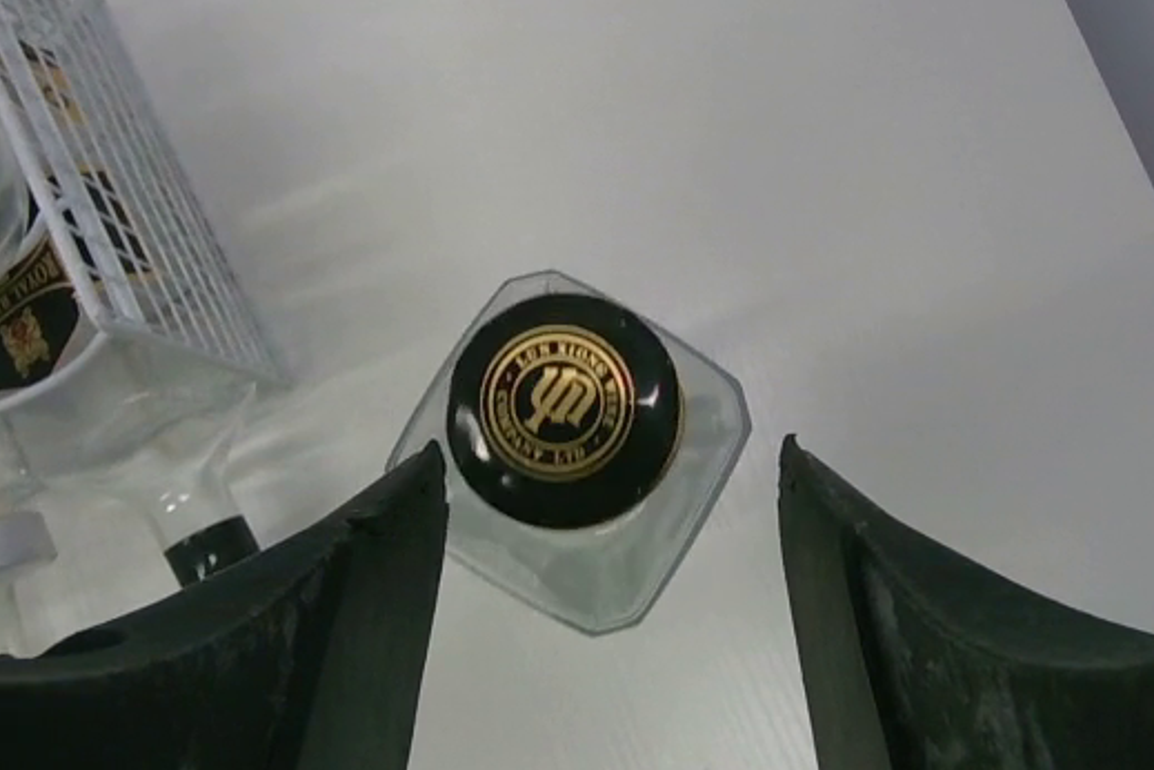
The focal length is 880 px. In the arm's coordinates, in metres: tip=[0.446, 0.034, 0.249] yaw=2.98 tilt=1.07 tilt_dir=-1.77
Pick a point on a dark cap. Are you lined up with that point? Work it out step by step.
Dark cap: at (563, 397)
Going straight down, the gripper lands at: (610, 471)
Gap right in the image ≈ -0.007 m
Gap up in the image ≈ 0.005 m
Image right, in the arm's axes = (cos(yaw), sin(yaw)) = (cos(2.98), sin(2.98)) = (-0.987, 0.161)
Image up, in the arm's axes = (-sin(yaw), cos(yaw)) = (-0.161, -0.987)
Move = gap right · image right + gap up · image up = -0.007 · (-0.987, 0.161) + 0.005 · (-0.161, -0.987) = (0.006, -0.006) m
New position = tip + move = (0.446, 0.034) + (0.006, -0.006) = (0.452, 0.028) m
Length of the move = √(0.006² + (-0.006)²) = 0.008 m
Lined up (within 0.02 m)? 0.008 < 0.02, so yes
